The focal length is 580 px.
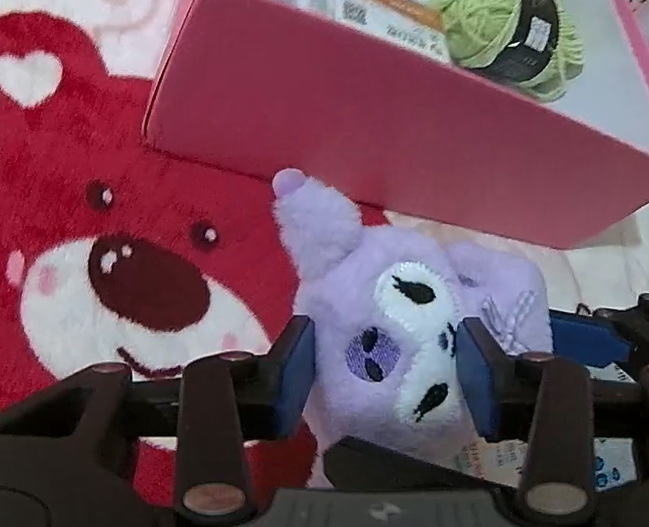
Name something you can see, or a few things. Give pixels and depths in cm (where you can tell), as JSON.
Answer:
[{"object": "pink box", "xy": [375, 119], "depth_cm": 24.2}, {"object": "red-bear blanket", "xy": [102, 259], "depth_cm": 23.1}, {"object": "purple plush toy", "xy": [422, 306], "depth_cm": 13.7}, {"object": "small printed packet", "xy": [609, 470]}]

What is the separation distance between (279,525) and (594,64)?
0.41m

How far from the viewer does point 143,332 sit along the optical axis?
0.23 m

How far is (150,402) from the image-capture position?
92mm

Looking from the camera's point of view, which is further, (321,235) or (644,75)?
(644,75)

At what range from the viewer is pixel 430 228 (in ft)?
1.05

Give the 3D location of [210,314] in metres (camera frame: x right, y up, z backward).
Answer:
(-0.049, -0.022, -0.245)

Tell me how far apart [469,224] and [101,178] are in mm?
202

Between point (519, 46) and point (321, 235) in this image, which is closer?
point (321, 235)

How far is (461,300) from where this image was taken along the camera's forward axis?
0.14 m

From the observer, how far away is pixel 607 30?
0.36 metres

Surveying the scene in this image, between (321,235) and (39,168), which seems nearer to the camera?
(321,235)

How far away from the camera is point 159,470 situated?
196mm

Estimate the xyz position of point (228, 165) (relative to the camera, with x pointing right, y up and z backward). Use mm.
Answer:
(-47, 46, -274)

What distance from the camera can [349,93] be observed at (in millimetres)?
226

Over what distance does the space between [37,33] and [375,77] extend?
0.579 feet

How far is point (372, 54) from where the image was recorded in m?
0.20

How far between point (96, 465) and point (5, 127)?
213 millimetres
